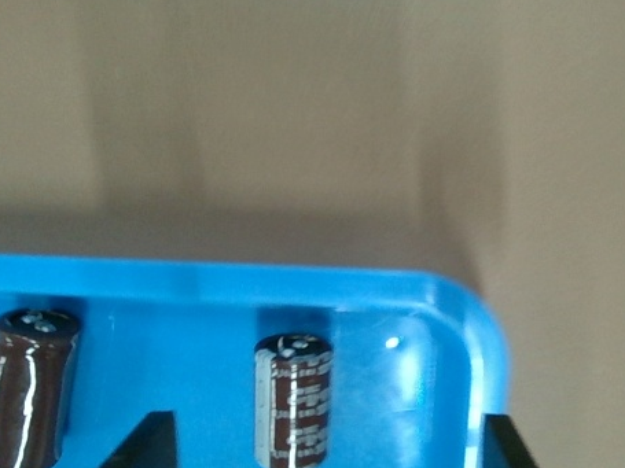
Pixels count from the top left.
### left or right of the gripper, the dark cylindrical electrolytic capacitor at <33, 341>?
For alignment with the dark cylindrical electrolytic capacitor at <33, 341>, the direction of travel is left.

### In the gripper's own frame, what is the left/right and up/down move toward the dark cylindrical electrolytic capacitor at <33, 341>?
Aligning the claw with the dark cylindrical electrolytic capacitor at <33, 341> in the gripper's frame takes 11.2 centimetres to the left and 2.3 centimetres up.

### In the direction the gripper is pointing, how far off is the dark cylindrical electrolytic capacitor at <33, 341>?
The forward distance from the fingertips along the tool axis to the dark cylindrical electrolytic capacitor at <33, 341> is 3.4 centimetres.

